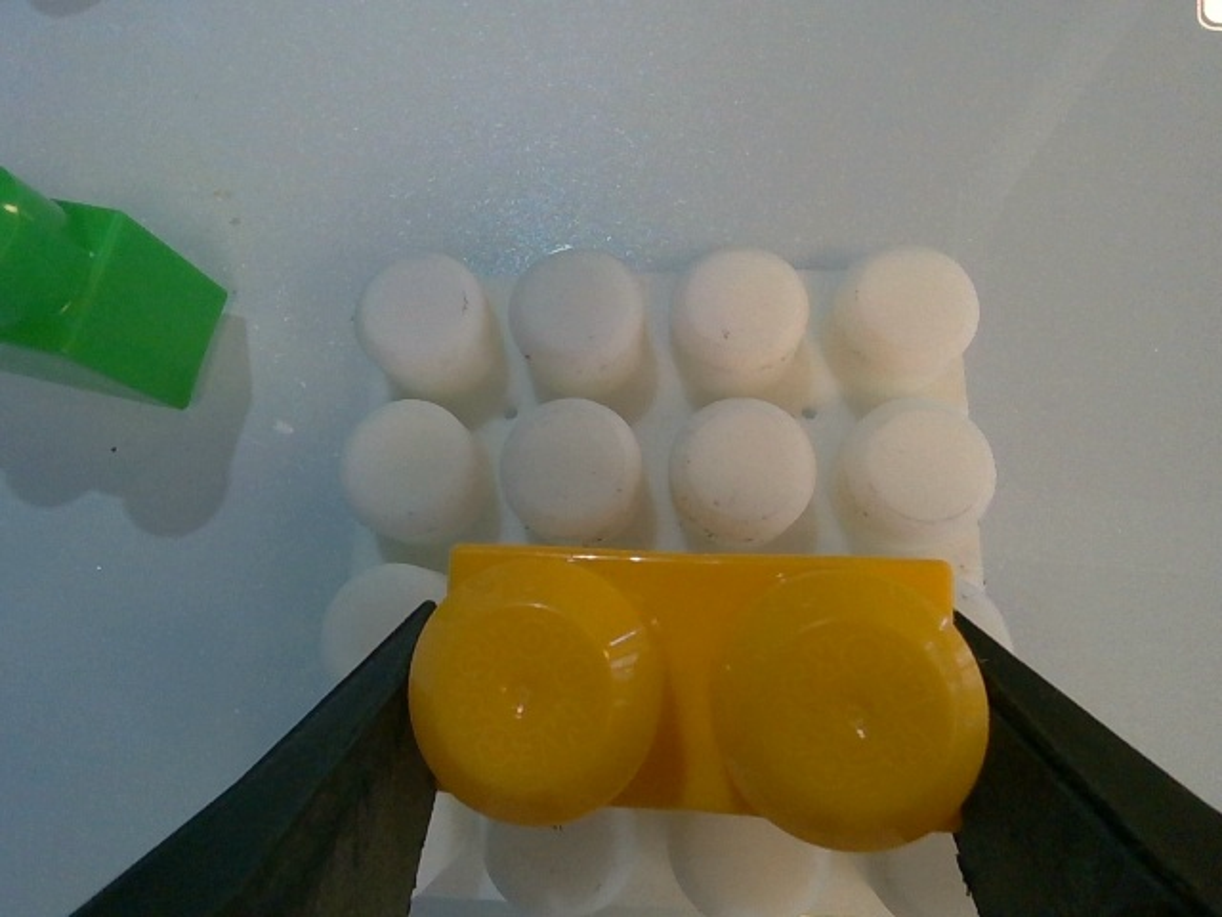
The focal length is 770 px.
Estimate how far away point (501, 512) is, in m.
0.150
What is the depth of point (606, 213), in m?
0.183
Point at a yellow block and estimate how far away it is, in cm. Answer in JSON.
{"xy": [804, 692], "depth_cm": 7.1}
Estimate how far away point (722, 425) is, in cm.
14.1
